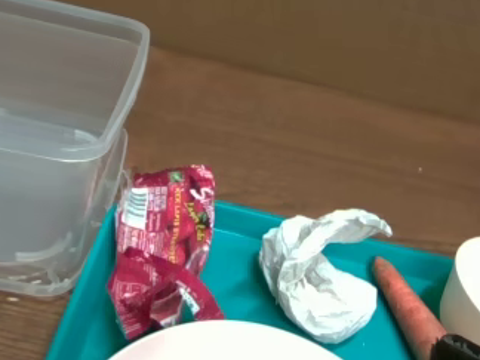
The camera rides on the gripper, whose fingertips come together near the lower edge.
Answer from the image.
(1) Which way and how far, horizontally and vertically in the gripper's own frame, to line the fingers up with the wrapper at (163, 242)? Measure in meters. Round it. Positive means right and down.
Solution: (-0.02, 0.09)
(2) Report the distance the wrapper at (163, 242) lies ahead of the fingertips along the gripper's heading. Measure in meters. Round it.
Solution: 0.19
